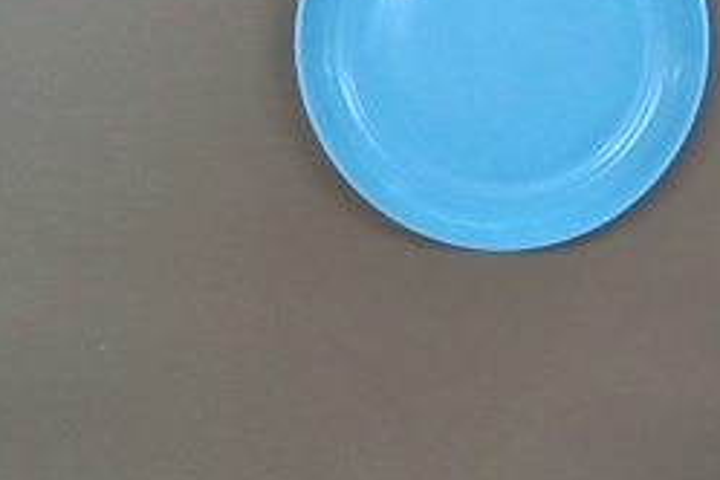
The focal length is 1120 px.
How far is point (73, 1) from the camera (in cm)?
55.9
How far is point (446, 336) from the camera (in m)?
0.586
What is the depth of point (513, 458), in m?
0.596
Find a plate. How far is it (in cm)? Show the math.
Position in the image: (501, 44)
Endpoints: (296, 43), (706, 43)
Span in pixels = 706 - 296 = 410 px
True span ~ 20.0 cm
Distance from the camera = focal length * true span / span in pixels = 1120 * 20.0 / 410 = 54.6 cm
